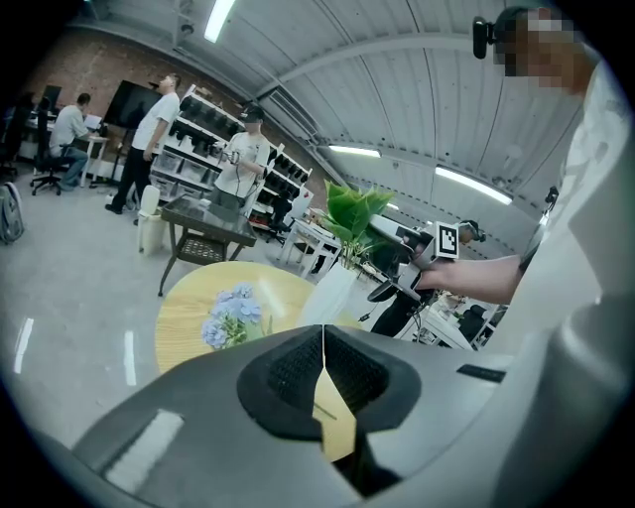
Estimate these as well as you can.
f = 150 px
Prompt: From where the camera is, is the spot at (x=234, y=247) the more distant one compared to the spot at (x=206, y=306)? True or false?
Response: true

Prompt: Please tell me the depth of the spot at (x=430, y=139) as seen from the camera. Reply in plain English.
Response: Seen from the camera, the spot at (x=430, y=139) lies at a depth of 1.63 metres.

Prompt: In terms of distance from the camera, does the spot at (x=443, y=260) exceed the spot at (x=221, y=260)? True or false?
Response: false

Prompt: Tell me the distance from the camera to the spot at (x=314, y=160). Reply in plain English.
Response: Seen from the camera, the spot at (x=314, y=160) lies at a depth of 4.04 metres.

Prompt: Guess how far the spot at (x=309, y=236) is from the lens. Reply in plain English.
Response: From the viewpoint of this photo, the spot at (x=309, y=236) is 2.35 metres away.

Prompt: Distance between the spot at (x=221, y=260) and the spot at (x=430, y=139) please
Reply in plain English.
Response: Between the spot at (x=221, y=260) and the spot at (x=430, y=139), the distance is 3.07 metres.

